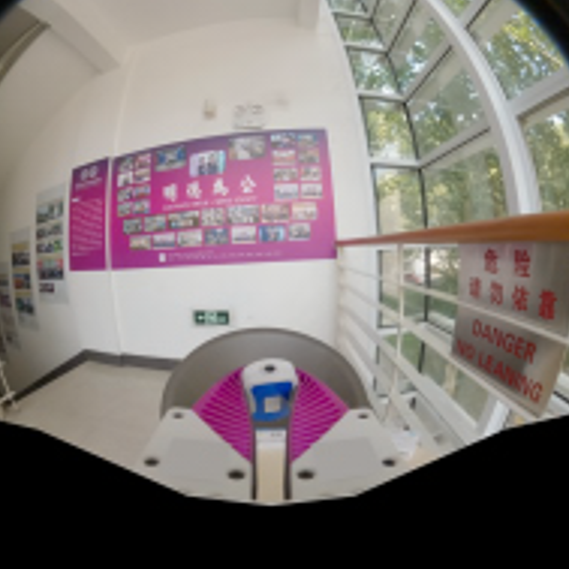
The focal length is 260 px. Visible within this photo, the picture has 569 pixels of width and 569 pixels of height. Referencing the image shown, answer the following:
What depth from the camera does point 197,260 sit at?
2280mm

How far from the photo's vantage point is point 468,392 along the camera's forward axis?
5.454ft

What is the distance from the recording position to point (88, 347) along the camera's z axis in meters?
2.40

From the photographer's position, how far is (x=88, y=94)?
1977 millimetres

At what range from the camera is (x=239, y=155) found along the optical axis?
213.1 cm

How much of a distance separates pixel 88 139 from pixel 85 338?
93.35 inches

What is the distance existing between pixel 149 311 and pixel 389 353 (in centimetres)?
220.7

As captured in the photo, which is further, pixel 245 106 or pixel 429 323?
pixel 429 323

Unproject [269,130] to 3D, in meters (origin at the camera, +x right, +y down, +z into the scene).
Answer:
(-0.124, -1.389, 2.105)

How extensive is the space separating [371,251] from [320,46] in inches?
92.56

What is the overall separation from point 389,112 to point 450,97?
2.718ft

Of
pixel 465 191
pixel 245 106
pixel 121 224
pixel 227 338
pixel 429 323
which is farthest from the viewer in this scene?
pixel 429 323

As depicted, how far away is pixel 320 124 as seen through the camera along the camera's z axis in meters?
2.11

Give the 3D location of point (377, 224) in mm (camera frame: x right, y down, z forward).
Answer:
(900, -564, 2371)

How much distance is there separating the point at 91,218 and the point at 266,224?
74.66 inches

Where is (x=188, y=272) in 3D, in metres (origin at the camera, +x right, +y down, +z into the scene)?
(-0.877, -0.103, 2.298)

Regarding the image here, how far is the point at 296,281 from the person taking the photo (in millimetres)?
2313

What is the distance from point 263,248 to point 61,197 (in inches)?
101.13

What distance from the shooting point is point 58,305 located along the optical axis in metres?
2.32

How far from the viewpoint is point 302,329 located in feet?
7.78

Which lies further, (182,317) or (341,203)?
(182,317)

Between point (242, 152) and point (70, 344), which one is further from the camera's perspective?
point (70, 344)

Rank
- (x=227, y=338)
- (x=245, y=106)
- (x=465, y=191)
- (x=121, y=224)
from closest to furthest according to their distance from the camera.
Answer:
(x=227, y=338)
(x=465, y=191)
(x=245, y=106)
(x=121, y=224)
